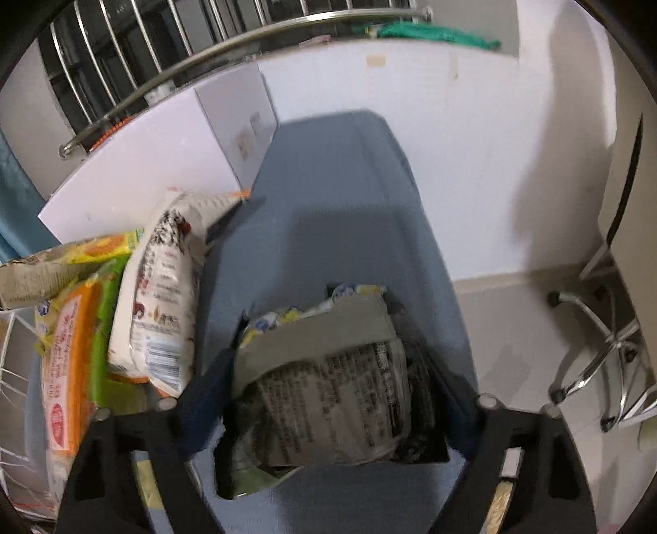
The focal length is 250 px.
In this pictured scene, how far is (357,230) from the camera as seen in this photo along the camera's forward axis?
0.172m

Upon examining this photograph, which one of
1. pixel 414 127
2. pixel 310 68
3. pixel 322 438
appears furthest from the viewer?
pixel 414 127

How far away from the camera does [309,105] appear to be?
31.9cm

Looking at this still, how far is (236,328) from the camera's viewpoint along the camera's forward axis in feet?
0.480

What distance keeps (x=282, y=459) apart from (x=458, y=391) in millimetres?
64

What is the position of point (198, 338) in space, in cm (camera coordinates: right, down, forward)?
(-8.1, 3.5, 14.7)

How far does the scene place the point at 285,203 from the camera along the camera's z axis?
204 millimetres

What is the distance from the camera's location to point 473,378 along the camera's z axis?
106 millimetres

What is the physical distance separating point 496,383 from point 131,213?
91.0 centimetres

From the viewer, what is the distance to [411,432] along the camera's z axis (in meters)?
0.071

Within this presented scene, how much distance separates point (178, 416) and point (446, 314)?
0.134m

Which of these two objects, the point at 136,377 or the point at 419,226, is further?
the point at 419,226

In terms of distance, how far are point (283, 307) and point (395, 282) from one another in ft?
0.221

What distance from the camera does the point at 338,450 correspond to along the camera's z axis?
6.8 cm

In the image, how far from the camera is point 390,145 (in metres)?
0.248

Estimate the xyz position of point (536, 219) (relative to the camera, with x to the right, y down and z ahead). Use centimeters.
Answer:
(59.5, -18.0, 49.9)

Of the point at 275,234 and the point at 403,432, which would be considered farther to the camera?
the point at 275,234

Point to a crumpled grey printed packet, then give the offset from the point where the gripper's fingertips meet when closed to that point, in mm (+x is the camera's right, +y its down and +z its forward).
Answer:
(328, 394), offset (1, -2, -55)
